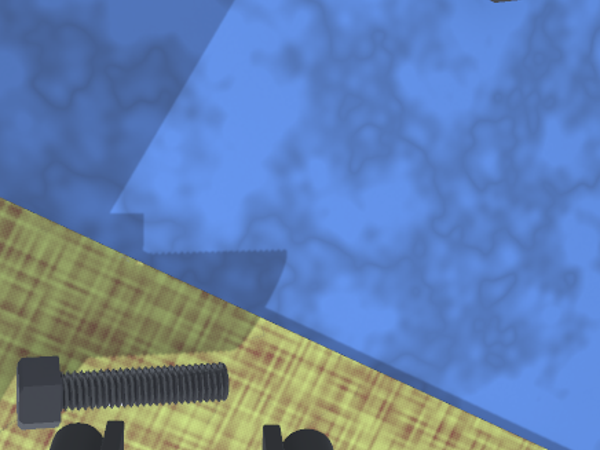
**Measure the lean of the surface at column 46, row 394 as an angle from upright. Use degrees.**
90 degrees

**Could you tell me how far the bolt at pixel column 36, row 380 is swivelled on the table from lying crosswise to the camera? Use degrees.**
2 degrees

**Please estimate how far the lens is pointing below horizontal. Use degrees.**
68 degrees

